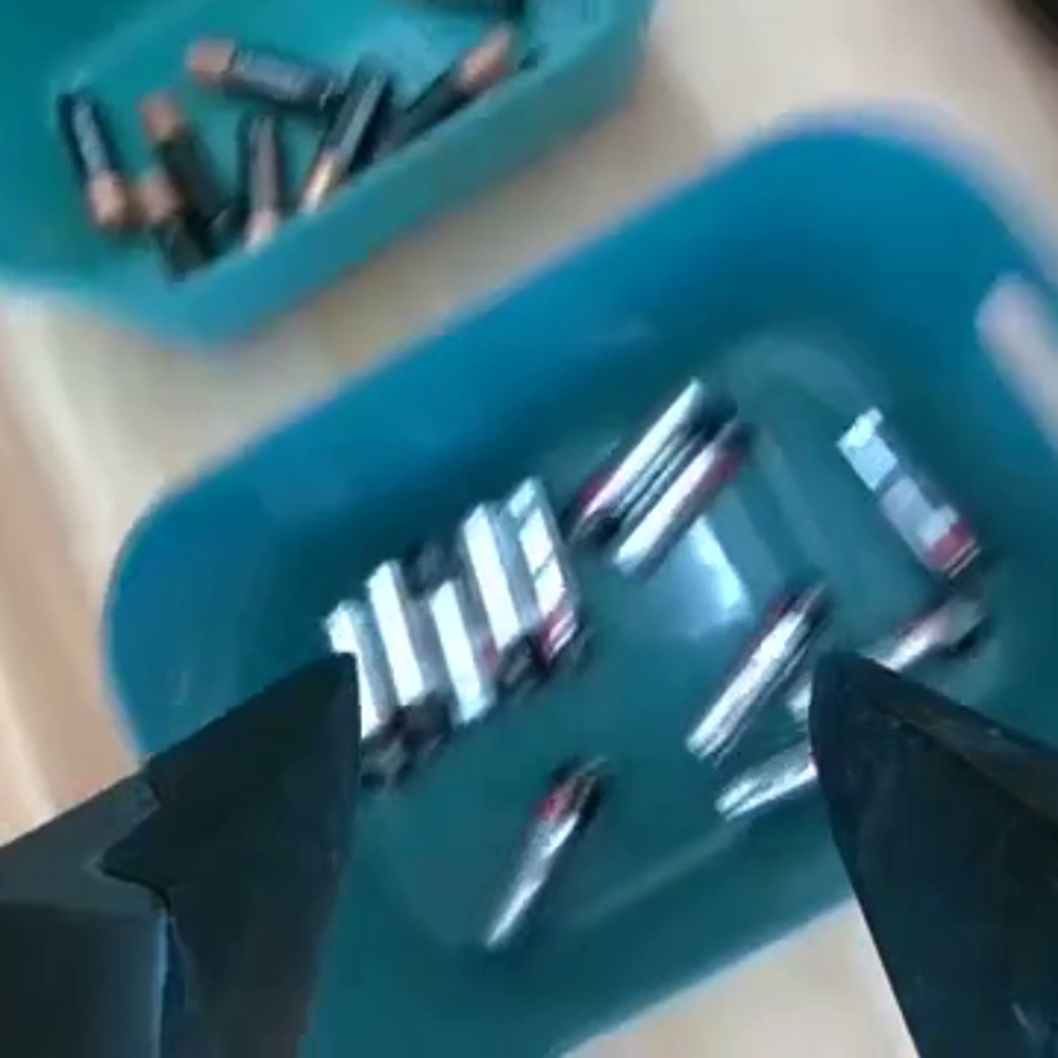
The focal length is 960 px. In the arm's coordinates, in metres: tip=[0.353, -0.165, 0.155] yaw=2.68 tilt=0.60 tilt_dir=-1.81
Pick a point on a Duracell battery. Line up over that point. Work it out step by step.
Duracell battery: at (260, 74)
Where the gripper would land: (611, 727)
Offset right in the picture ≈ -0.102 m
Offset up in the picture ≈ 0.197 m
Picture right, in the arm's axes = (cos(yaw), sin(yaw)) = (cos(2.68), sin(2.68)) = (-0.895, 0.445)
Picture up, in the arm's axes = (-sin(yaw), cos(yaw)) = (-0.445, -0.895)
Move = offset right × picture right + offset up × picture up = -0.102 × (-0.895, 0.445) + 0.197 × (-0.445, -0.895) = (0.004, -0.222) m
Goal = tip + move = (0.353, -0.165) + (0.004, -0.222) = (0.357, -0.387) m
Distance to move = √(0.004² + (-0.222)²) = 0.222 m
Lined up before the move (within 0.02 m)? 0.222 ≥ 0.02, so no
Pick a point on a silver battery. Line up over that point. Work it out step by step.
Silver battery: at (927, 518)
Where the gripper would land: (611, 727)
Offset right in the picture ≈ 0.083 m
Offset up in the picture ≈ 0.053 m
Picture right, in the arm's axes = (cos(yaw), sin(yaw)) = (cos(2.68), sin(2.68)) = (-0.895, 0.445)
Picture up, in the arm's axes = (-sin(yaw), cos(yaw)) = (-0.445, -0.895)
Move = offset right × picture right + offset up × picture up = 0.083 × (-0.895, 0.445) + 0.053 × (-0.445, -0.895) = (-0.098, -0.010) m
Goal = tip + move = (0.353, -0.165) + (-0.098, -0.010) = (0.255, -0.175) m
Distance to move = √((-0.098)² + (-0.010)²) = 0.099 m
Lined up before the move (within 0.02 m)? 0.099 ≥ 0.02, so no
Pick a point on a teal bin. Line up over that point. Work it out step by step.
Teal bin: at (827, 280)
Where the gripper would land: (611, 727)
Offset right in the picture ≈ 0.057 m
Offset up in the picture ≈ 0.108 m
Picture right, in the arm's axes = (cos(yaw), sin(yaw)) = (cos(2.68), sin(2.68)) = (-0.895, 0.445)
Picture up, in the arm's axes = (-sin(yaw), cos(yaw)) = (-0.445, -0.895)
Move = offset right × picture right + offset up × picture up = 0.057 × (-0.895, 0.445) + 0.108 × (-0.445, -0.895) = (-0.099, -0.071) m
Goal = tip + move = (0.353, -0.165) + (-0.099, -0.071) = (0.254, -0.236) m
Distance to move = √((-0.099)² + (-0.071)²) = 0.122 m
Lined up before the move (within 0.02 m)? 0.122 ≥ 0.02, so no
